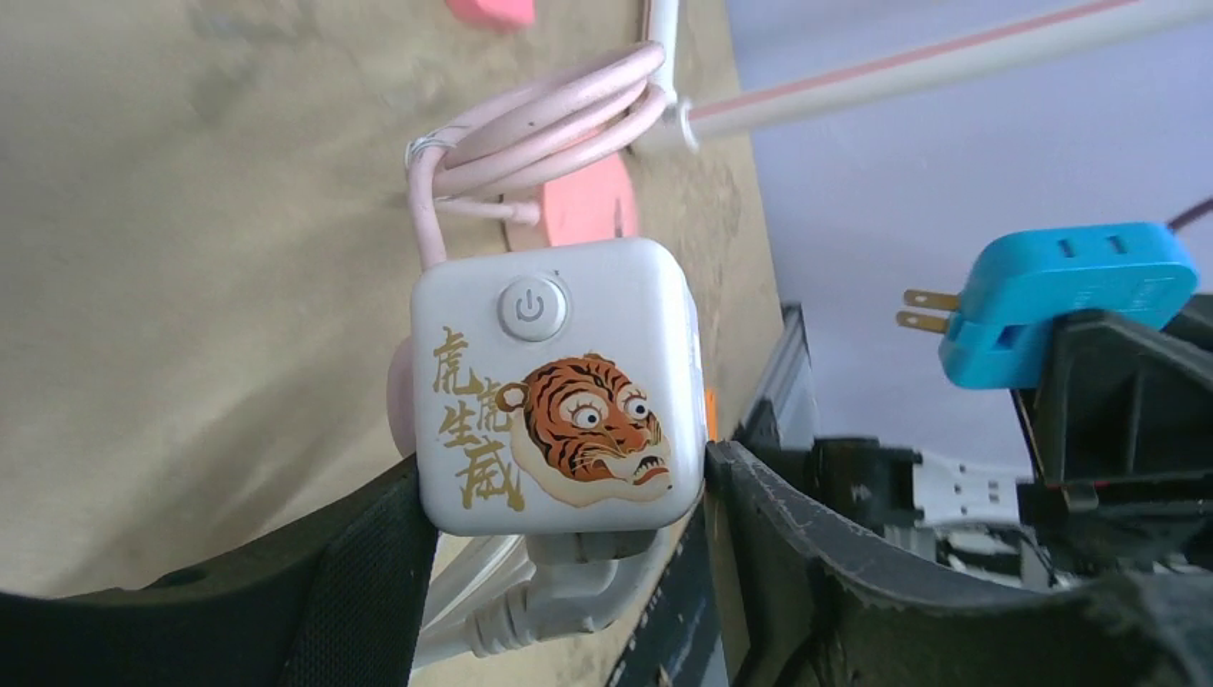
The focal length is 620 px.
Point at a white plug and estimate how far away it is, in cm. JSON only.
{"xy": [562, 415], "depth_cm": 11.3}
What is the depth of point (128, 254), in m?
0.18
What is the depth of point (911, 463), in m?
0.51
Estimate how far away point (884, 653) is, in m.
0.06
